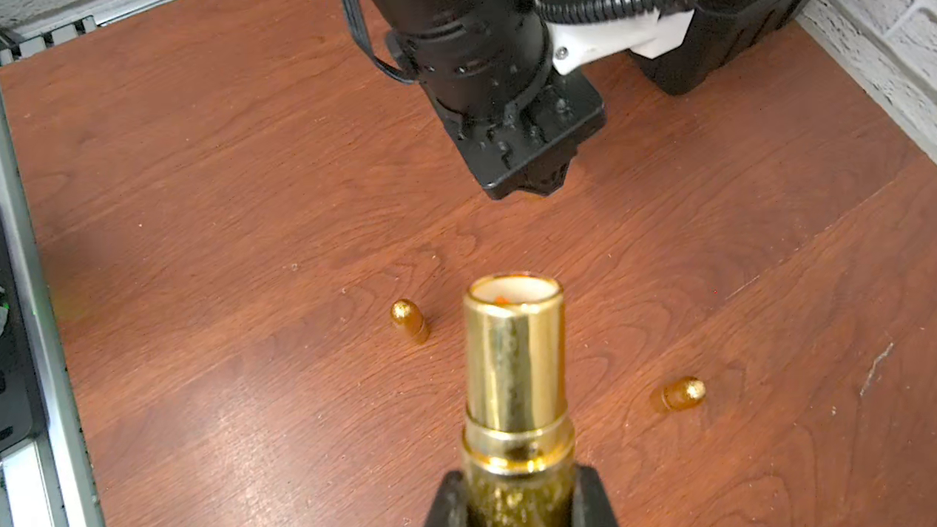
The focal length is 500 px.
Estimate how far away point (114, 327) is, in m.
0.38
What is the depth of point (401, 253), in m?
0.41
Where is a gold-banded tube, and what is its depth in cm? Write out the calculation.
Position in the image: (519, 437)
Edges: (464, 465), (574, 465)
Apparent size = 574 − 464 = 110 px
Physical size ≈ 1.6 cm
Distance = focal length × physical size ÷ apparent size = 500 × 1.6 ÷ 110 = 7.3 cm
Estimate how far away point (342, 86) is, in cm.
46.5
